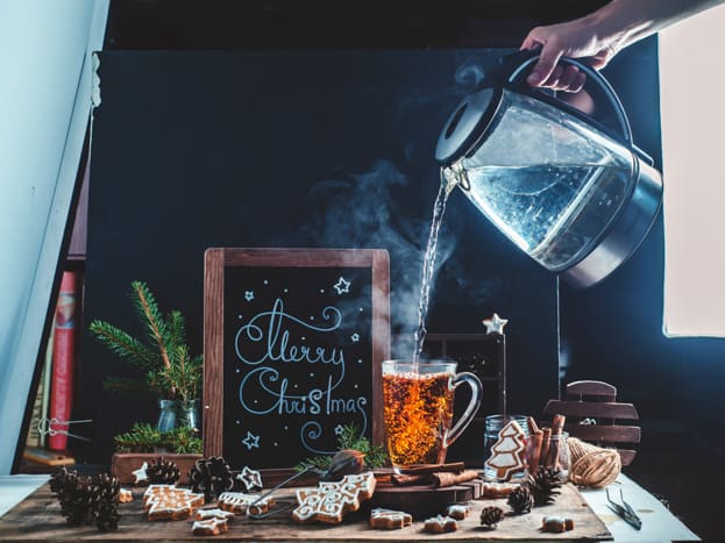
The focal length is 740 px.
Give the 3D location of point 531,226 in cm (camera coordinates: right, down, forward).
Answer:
(26, -7, 111)

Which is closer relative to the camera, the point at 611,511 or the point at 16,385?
the point at 611,511

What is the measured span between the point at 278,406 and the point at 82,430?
2.76ft

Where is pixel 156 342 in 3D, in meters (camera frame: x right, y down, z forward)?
(-0.42, 0.15, 1.52)

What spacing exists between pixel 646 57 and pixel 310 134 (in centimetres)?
109

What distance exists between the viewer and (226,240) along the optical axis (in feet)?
5.27

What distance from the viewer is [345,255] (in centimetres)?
128

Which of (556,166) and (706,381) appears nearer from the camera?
(556,166)

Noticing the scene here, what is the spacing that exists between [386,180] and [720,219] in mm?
943

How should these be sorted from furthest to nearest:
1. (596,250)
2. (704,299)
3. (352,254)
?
(704,299) > (352,254) > (596,250)

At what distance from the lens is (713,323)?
6.26ft

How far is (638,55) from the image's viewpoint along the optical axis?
6.82 feet

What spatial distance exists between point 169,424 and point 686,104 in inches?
61.9

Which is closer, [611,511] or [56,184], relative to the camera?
[611,511]

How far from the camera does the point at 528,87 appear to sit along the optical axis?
106 centimetres

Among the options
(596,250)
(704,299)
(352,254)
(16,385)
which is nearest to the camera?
(596,250)

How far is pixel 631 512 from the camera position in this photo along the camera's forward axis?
3.47ft

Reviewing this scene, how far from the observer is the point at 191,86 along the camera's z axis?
5.32 ft

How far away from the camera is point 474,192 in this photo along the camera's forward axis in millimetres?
1151

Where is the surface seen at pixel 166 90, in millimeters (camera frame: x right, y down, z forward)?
(-430, -399, 1618)

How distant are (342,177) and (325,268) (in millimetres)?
380

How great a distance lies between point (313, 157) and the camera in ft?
5.30

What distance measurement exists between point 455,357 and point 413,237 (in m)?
0.28
